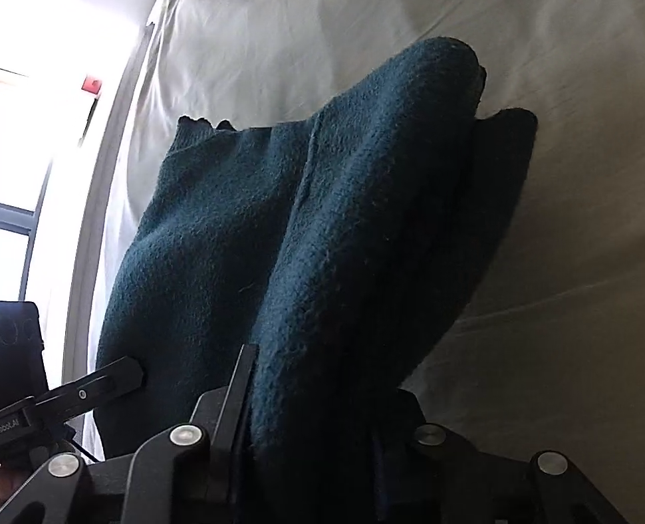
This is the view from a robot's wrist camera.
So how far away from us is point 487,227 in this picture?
11.3 centimeters
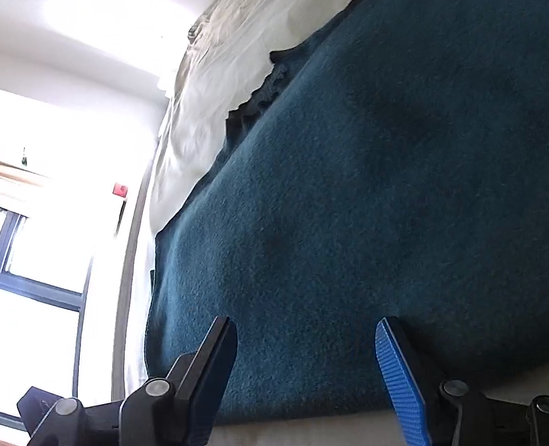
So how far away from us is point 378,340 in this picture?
10.7 centimeters
